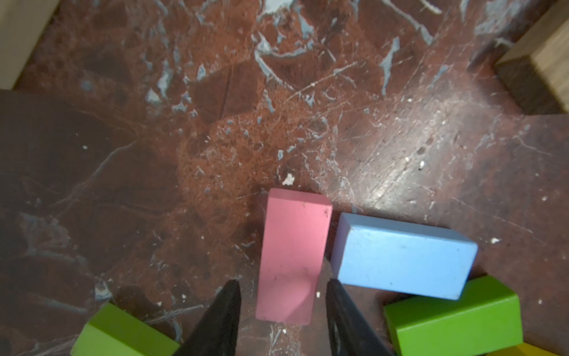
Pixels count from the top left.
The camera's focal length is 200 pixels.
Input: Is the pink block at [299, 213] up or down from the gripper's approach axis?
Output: It's up.
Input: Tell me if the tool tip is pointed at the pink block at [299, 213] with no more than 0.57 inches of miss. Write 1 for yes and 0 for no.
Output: 0
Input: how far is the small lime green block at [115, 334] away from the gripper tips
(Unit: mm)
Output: Approximately 95 millimetres.
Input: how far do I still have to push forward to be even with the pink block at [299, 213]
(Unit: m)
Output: Around 0.009 metres forward.
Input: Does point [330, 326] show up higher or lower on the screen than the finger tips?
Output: In the picture, point [330, 326] appears lower than the finger tips.
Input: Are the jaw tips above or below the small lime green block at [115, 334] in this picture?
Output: In the picture, the jaw tips are above the small lime green block at [115, 334].
